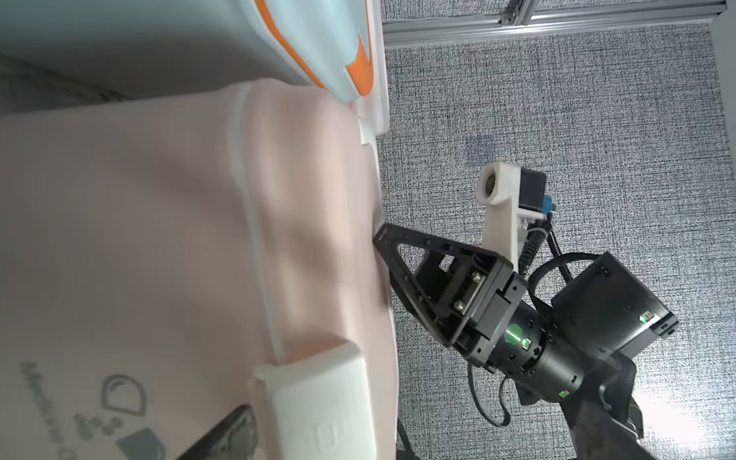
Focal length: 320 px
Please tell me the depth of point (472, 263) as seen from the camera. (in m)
It's about 0.193 m away.

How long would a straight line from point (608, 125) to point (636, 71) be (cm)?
Estimated: 14.1 cm.

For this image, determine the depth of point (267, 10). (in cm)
12.4 cm.

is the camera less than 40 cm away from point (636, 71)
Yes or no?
No.

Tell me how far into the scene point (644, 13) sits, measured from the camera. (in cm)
Somewhere near 67.1 cm.

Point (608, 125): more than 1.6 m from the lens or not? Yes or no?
No.

